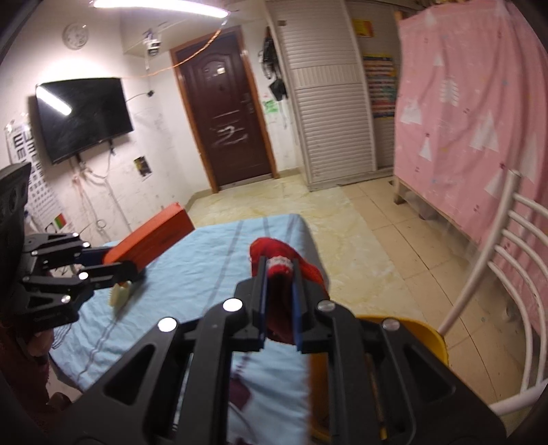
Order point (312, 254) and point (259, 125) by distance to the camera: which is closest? Point (312, 254).
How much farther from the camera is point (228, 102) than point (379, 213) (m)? About 0.67 m.
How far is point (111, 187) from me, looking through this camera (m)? About 1.21 m.
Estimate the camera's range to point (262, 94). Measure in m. About 2.14 m.
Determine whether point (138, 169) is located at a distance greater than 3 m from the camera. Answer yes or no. No.
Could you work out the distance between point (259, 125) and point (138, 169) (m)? About 1.47 m.
